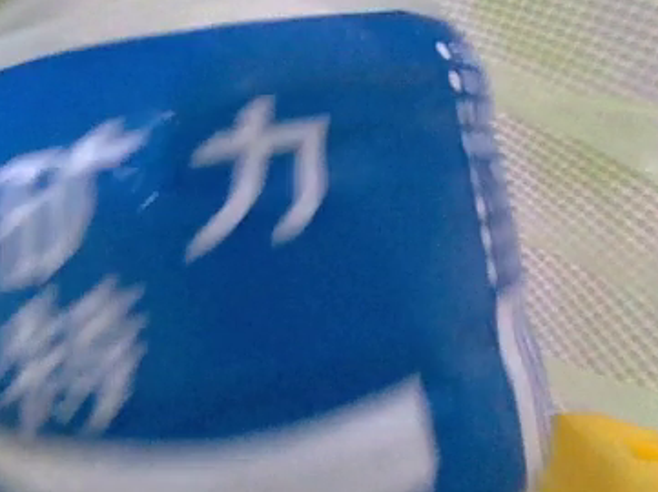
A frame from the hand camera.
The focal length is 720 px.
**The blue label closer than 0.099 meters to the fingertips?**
yes

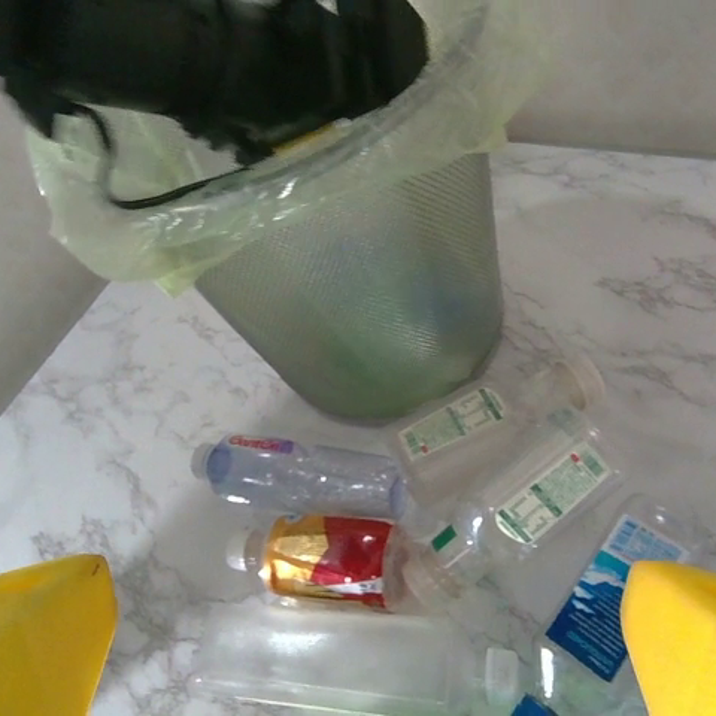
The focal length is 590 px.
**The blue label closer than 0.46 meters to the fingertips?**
yes

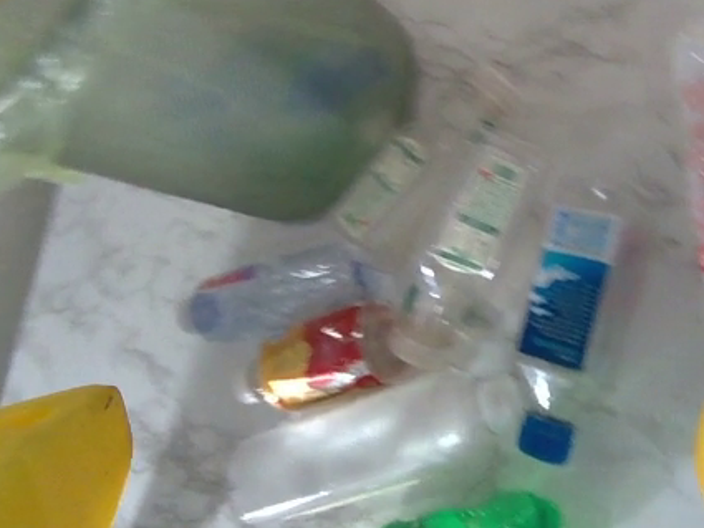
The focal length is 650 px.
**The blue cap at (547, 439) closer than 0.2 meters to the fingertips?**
no

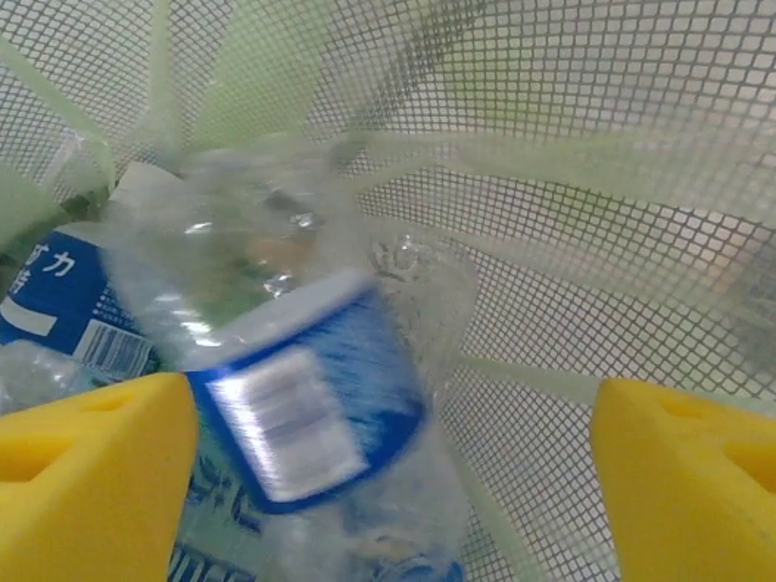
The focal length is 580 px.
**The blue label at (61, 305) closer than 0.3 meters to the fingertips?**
yes

